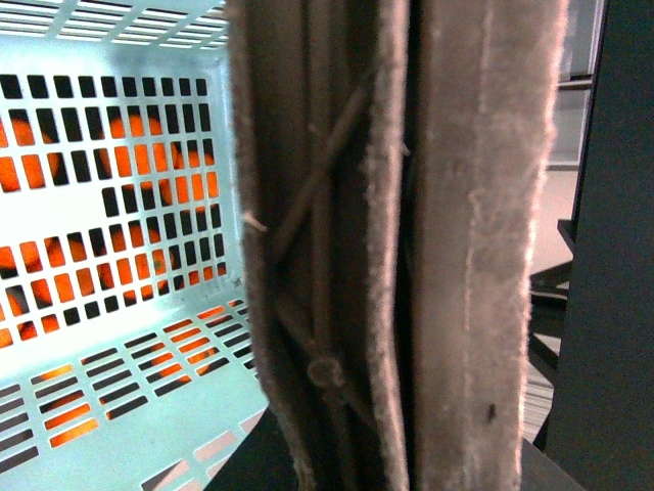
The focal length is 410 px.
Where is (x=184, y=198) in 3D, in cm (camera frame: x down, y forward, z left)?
(-4.4, 34.1, 11.9)

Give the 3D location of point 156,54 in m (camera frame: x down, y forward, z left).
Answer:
(-0.143, 0.294, 0.124)

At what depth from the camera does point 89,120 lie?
0.283m

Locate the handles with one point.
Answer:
[400,246]

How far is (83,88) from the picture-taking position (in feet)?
0.905

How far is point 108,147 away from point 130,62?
62 millimetres

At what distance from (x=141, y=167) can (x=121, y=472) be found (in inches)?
8.25

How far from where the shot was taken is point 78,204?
0.955ft

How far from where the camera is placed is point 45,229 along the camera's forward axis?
0.282 metres

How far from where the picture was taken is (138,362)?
0.307m

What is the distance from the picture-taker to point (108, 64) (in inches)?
11.04

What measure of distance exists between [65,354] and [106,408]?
68 mm

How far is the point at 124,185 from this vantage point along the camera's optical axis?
308 mm

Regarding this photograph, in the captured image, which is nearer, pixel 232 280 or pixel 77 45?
pixel 77 45

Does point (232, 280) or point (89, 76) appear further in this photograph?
point (232, 280)

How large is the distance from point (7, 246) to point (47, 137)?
0.077 m

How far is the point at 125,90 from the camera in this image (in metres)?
0.293
